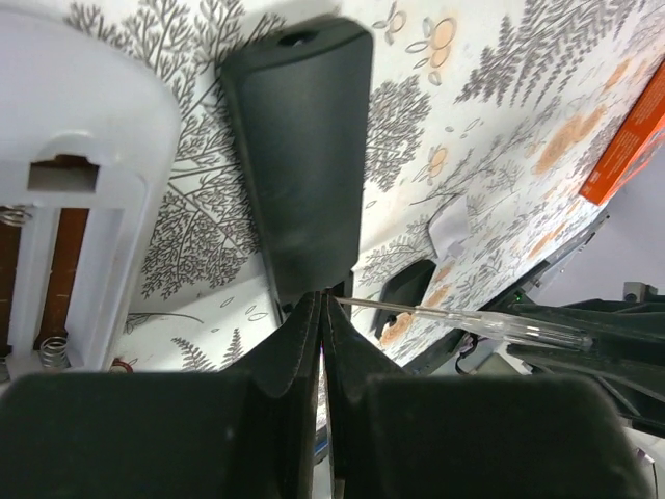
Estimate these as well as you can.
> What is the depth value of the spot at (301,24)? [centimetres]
Roughly 9.8 cm.
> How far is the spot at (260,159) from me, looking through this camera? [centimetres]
Roughly 10.3 cm.
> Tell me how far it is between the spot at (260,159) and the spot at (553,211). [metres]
Roughly 0.390 m.
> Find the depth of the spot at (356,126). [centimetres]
Roughly 11.3 cm.
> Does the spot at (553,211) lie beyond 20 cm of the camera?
Yes.
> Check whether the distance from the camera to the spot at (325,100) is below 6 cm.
No.
